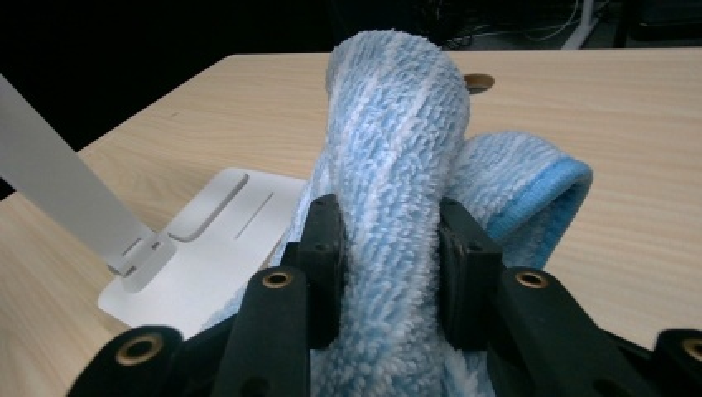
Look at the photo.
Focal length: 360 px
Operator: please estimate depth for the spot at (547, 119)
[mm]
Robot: 325 mm
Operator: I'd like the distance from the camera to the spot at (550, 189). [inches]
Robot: 3.7 in
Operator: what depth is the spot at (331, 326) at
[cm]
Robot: 7.4 cm
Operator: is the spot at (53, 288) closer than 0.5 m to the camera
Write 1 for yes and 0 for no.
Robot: 1
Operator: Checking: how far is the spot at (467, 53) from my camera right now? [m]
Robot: 0.466 m
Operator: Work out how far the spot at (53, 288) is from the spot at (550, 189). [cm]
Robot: 42.4 cm
